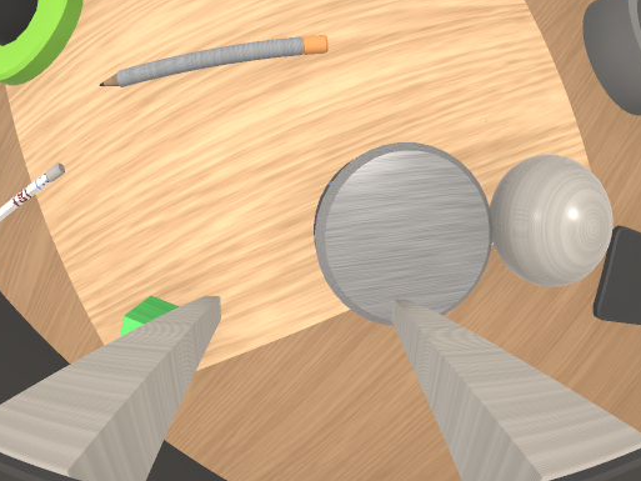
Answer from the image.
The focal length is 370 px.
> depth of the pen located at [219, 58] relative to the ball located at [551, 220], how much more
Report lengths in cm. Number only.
3.3
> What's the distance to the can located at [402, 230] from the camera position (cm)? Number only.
15.6
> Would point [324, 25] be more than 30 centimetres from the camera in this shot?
No
